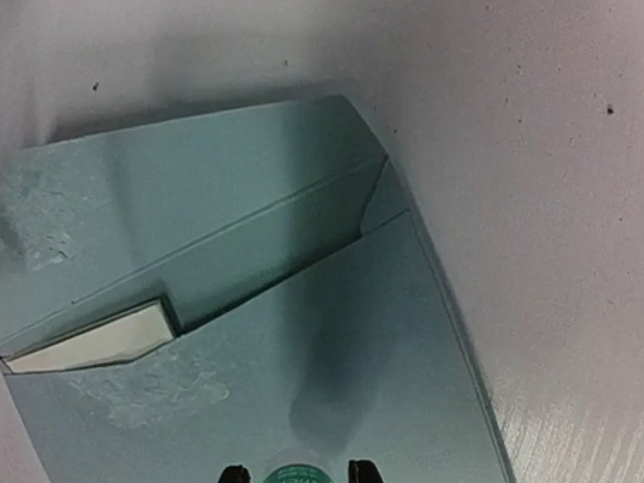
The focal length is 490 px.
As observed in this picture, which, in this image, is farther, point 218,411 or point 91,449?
point 91,449

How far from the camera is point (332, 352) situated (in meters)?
0.135

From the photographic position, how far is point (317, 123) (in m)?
0.125

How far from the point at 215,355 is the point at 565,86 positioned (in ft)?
0.416

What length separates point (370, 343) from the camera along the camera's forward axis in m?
0.130

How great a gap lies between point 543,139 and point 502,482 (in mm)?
95

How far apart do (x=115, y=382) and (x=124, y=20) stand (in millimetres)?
133

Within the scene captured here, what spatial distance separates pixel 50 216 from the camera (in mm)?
169

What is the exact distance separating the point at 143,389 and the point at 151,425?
0.016 m

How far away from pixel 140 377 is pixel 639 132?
0.175 m

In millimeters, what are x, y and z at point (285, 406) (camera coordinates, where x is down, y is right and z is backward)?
(51, -11, -143)

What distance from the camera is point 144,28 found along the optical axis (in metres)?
0.141

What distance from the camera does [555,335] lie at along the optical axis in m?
0.112

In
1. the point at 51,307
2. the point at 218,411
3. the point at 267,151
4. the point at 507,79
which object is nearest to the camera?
the point at 507,79

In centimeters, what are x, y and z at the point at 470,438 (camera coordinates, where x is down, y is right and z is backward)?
(5.5, 4.2, -12.4)

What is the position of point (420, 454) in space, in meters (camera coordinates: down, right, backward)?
(0.062, 0.029, -0.131)

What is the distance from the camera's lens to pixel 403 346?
12.7 cm

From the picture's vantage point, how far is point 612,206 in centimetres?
10.2

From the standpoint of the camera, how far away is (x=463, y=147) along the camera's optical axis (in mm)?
113

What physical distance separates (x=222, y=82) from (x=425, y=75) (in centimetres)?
5.8

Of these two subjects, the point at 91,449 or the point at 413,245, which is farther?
the point at 91,449

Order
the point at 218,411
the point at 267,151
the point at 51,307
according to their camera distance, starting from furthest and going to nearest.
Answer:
1. the point at 51,307
2. the point at 218,411
3. the point at 267,151

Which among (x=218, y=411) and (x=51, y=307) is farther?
(x=51, y=307)
